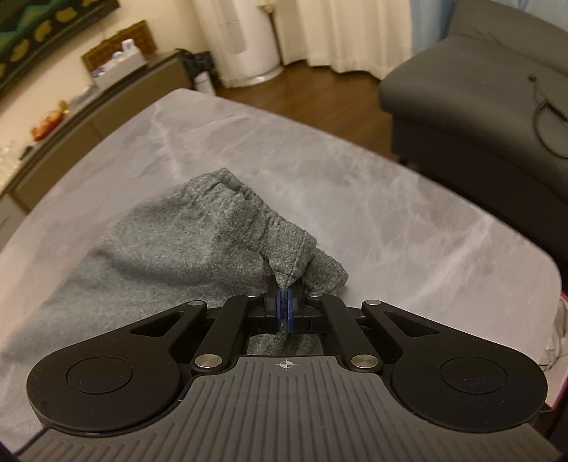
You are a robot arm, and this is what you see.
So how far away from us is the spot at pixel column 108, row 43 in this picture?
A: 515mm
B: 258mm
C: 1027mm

C

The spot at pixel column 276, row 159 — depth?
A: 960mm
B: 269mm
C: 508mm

B

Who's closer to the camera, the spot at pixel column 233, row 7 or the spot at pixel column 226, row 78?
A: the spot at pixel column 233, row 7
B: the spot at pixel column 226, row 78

A

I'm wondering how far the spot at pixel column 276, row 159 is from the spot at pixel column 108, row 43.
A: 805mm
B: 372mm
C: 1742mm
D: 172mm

C

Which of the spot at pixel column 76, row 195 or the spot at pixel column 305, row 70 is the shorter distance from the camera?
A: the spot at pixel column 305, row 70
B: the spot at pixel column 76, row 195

B

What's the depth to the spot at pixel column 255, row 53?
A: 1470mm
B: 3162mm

A

